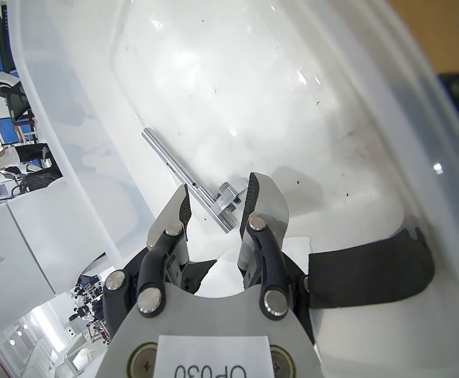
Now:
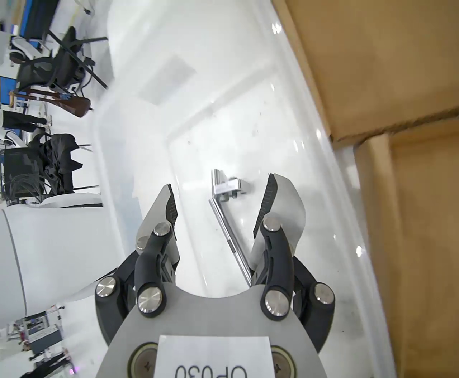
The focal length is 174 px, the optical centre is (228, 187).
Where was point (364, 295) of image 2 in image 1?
[366, 95]
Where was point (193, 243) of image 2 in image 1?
[167, 164]
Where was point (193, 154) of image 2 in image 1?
[132, 58]
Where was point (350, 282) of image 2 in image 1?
[339, 89]
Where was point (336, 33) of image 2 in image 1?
out of view
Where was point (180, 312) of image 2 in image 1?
on the gripper
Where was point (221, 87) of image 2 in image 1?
out of view
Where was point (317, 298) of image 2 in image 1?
on the gripper
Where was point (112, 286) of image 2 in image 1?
on the gripper
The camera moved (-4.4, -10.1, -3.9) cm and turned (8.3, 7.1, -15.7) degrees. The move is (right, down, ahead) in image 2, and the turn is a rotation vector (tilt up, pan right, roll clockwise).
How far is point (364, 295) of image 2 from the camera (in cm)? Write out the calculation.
Same point in image 1: (366, 95)
Lens distortion: too large to triangulate
Estimated depth ≈ 13.2 cm
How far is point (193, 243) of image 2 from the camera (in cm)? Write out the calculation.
Same point in image 1: (167, 164)
Lens distortion: small
Without the rotation = (167, 164) rotated by (-8.3, -7.1, 15.7) degrees = (149, 169)
Disparity in y = 169 − 243 = -74 px
Pixels from centre = 169 − 187 = -18 px
Depth = (focal length × move down − pixels from centre × move ahead) ÷ disparity = (174 × (-10.1) − (-18) × (-3.9)) ÷ (-74) = (-1757.4 − 70.2) ÷ (-74) = -1827.6 ÷ (-74) = 24.7 cm
